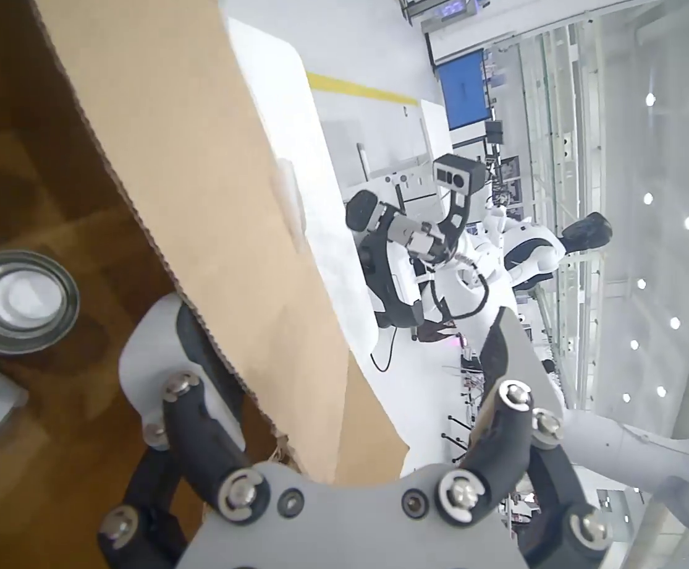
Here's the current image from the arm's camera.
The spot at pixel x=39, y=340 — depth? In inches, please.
Roughly 4.5 in
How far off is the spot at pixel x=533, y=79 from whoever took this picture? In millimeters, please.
Roughly 5032 mm
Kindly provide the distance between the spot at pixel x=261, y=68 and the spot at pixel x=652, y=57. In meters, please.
Roughly 6.555 m
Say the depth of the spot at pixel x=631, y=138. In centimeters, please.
Roughly 441.9 cm
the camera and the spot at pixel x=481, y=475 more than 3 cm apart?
Yes
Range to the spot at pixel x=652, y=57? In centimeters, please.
Roughly 379.6 cm
